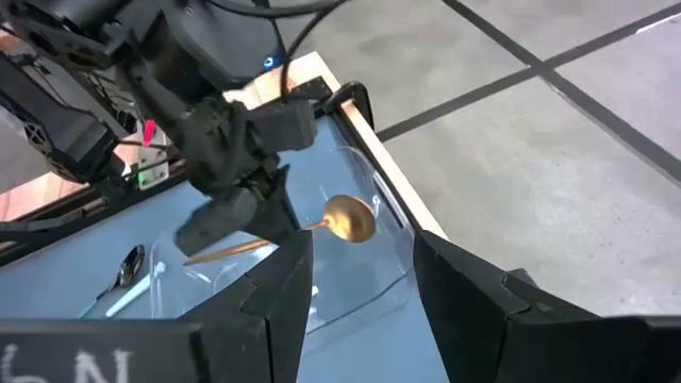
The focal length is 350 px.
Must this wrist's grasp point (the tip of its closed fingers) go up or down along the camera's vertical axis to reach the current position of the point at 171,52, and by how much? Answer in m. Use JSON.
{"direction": "up", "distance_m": 0.102}

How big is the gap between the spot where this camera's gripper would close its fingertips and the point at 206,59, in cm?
15.5

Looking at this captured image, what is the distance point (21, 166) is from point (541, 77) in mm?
3024

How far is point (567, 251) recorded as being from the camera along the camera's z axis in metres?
1.166

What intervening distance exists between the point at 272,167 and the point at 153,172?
0.358 m

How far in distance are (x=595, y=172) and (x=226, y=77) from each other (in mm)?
1513

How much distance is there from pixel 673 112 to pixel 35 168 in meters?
3.288

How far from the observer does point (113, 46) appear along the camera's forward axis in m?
0.217

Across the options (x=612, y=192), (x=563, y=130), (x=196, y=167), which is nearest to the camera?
(x=196, y=167)

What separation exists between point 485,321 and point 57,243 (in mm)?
691

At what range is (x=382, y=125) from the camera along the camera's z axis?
66.23 inches

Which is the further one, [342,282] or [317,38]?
[317,38]

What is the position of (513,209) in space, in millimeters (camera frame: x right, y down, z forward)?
(657, 76, 1293)

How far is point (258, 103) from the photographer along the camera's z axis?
2.083 feet

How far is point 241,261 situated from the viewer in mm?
461

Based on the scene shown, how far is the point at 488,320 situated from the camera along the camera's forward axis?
6.6 centimetres

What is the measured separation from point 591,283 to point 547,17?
4.890 ft

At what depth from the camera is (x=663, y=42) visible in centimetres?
158.4

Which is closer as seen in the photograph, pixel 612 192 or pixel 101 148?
pixel 101 148

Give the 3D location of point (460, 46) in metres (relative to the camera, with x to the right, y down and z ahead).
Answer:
(0.669, -0.781, 1.889)

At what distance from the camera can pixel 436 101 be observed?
168.9cm

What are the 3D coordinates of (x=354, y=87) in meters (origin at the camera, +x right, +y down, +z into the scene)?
(0.027, -0.163, 0.560)

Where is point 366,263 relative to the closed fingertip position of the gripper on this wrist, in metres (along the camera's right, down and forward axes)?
(0.024, 0.072, 0.310)

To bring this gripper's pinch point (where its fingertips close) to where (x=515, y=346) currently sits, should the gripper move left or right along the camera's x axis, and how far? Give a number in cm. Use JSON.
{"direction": "right", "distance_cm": 2.0}

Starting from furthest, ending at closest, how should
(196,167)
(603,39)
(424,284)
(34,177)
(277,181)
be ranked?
(34,177) → (603,39) → (277,181) → (196,167) → (424,284)

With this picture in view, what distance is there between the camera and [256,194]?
28.5cm
